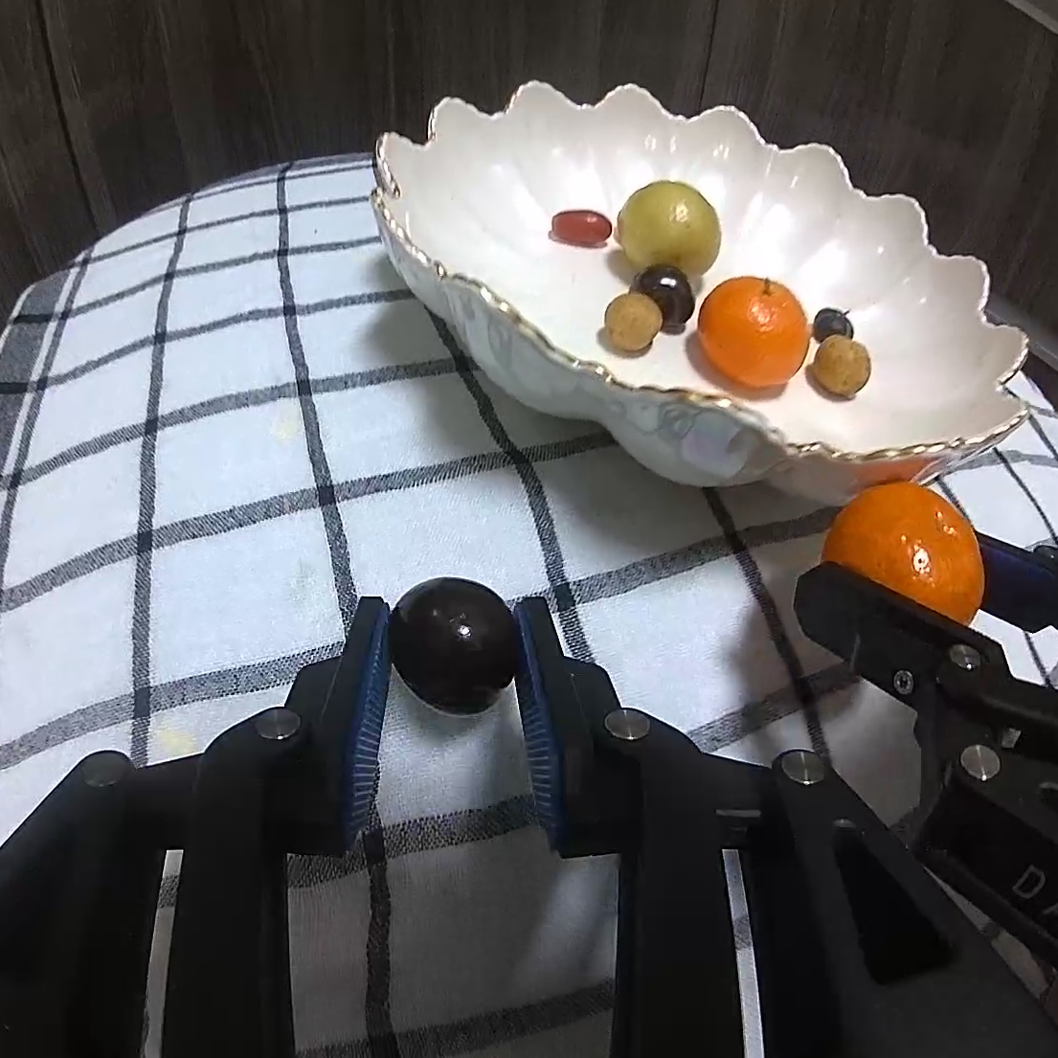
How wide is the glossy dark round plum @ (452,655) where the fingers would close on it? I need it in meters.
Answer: 0.027 metres
